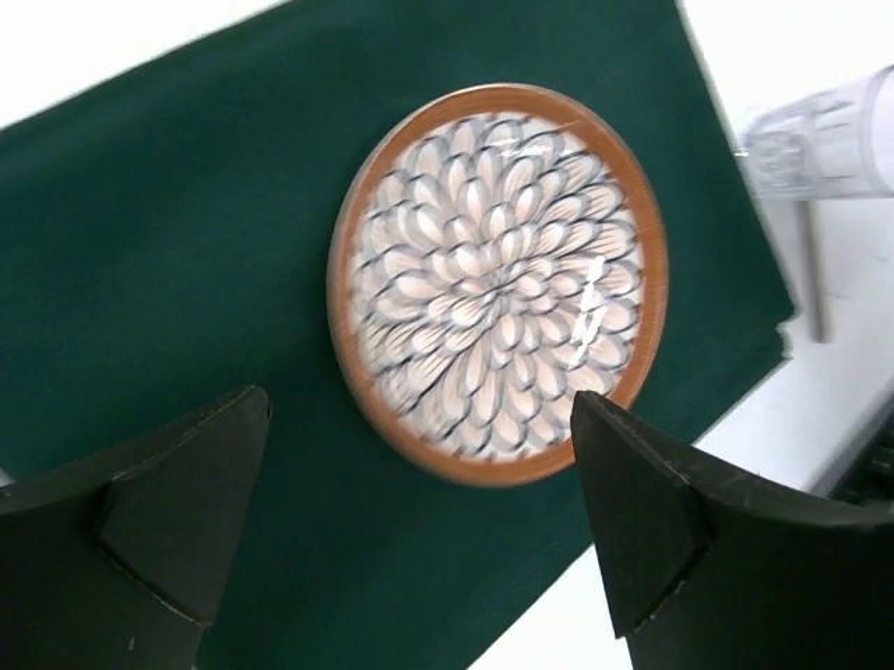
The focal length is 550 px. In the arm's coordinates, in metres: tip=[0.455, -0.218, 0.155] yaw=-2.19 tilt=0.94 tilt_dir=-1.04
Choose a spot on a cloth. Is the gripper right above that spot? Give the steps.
Cloth: at (172, 198)
Spot straight below the gripper: (294, 360)
Error right in the image ≈ -0.053 m
Error up in the image ≈ 0.073 m
Image right, in the arm's axes = (cos(yaw), sin(yaw)) = (cos(-2.19), sin(-2.19)) = (-0.580, -0.814)
Image up, in the arm's axes = (-sin(yaw), cos(yaw)) = (0.814, -0.580)
Move = error right · image right + error up · image up = -0.053 · (-0.580, -0.814) + 0.073 · (0.814, -0.580) = (0.090, 0.001) m
Goal = tip + move = (0.455, -0.218) + (0.090, 0.001) = (0.545, -0.217) m
Length of the move = √(0.090² + 0.001²) = 0.090 m
Lined up (within 0.02 m)? 0.090 ≥ 0.02, so no
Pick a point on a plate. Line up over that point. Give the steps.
Plate: at (497, 257)
Spot straight below the gripper: (294, 360)
Error right in the image ≈ 0.112 m
Error up in the image ≈ 0.053 m
Image right, in the arm's axes = (cos(yaw), sin(yaw)) = (cos(-2.19), sin(-2.19)) = (-0.580, -0.814)
Image up, in the arm's axes = (-sin(yaw), cos(yaw)) = (0.814, -0.580)
Move = error right · image right + error up · image up = 0.112 · (-0.580, -0.814) + 0.053 · (0.814, -0.580) = (-0.022, -0.122) m
Goal = tip + move = (0.455, -0.218) + (-0.022, -0.122) = (0.433, -0.340) m
Length of the move = √((-0.022)² + (-0.122)²) = 0.124 m
Already lined up (within 0.02 m)? 0.124 ≥ 0.02, so no
